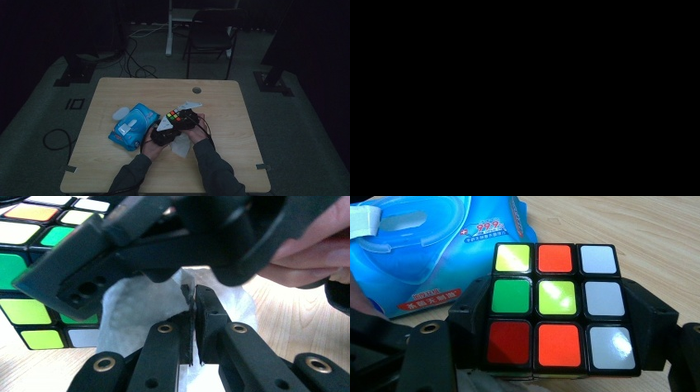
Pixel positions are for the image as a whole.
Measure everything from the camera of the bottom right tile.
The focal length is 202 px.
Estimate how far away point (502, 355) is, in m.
0.07
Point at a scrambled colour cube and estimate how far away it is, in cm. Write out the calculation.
Position in the image: (556, 304)
Endpoints: (489, 311), (627, 311)
Span in the image = 627 − 489 = 138 px
Real span ≈ 4.9 cm
Depth = focal length × real span ÷ span in the image = 202 × 4.9 ÷ 138 = 7.2 cm
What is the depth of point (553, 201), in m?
0.30
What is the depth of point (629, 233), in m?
0.25
